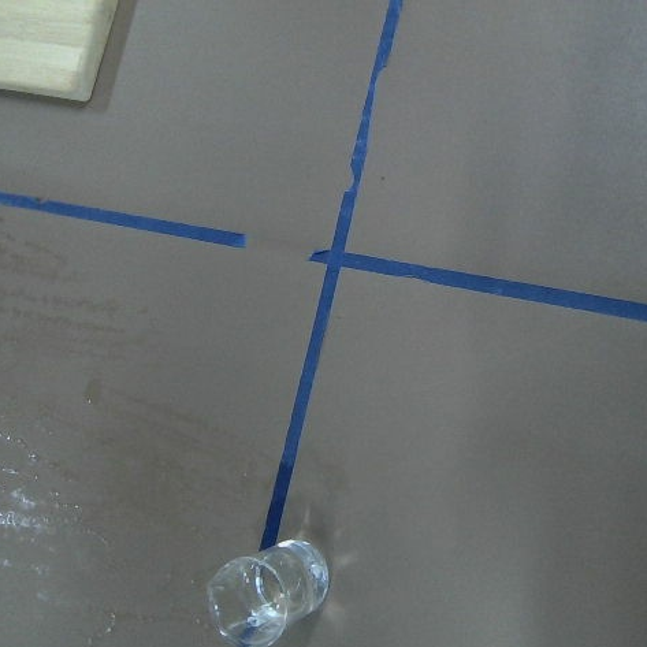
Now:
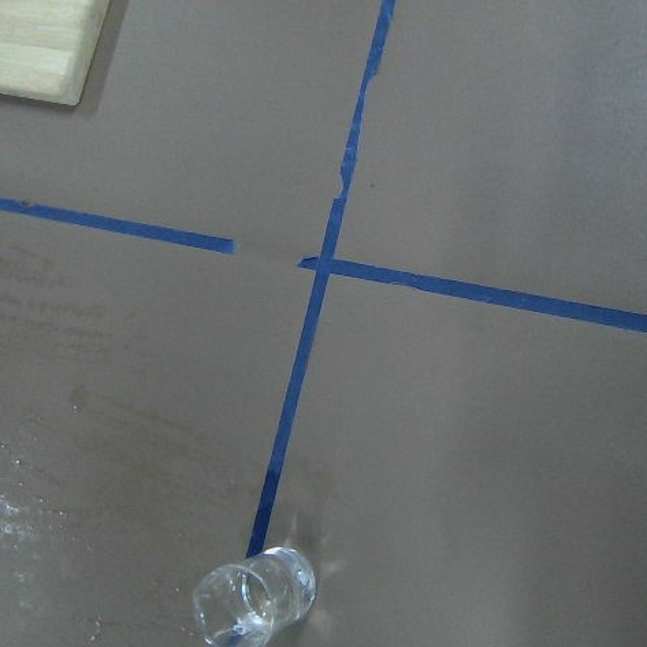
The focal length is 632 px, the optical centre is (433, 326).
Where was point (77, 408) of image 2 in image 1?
[91, 402]
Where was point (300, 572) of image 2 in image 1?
[313, 565]
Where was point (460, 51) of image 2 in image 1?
[470, 41]
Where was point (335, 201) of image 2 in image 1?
[346, 195]
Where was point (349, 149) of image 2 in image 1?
[359, 142]
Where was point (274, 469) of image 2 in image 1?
[287, 463]
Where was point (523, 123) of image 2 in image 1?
[534, 114]
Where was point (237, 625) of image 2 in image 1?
[251, 617]
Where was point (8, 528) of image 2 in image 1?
[25, 522]
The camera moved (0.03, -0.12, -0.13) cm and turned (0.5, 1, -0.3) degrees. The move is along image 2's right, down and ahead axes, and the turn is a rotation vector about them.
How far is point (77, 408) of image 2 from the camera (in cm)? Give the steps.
In image 1: (91, 402)
Lens distortion: small
Corrected for the turn = (91, 402) rotated by (-0.5, -1, 0.3) degrees = (76, 407)
Parallax in x = 76 - 77 = -1 px, too small to triangulate
Depth: about 45.9 cm
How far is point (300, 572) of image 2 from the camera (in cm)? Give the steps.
In image 1: (313, 565)
Lens distortion: small
Corrected for the turn = (313, 565) rotated by (-0.5, -1, 0.3) degrees = (300, 572)
Parallax in x = 300 - 300 = 0 px, too small to triangulate
Depth: about 38.5 cm
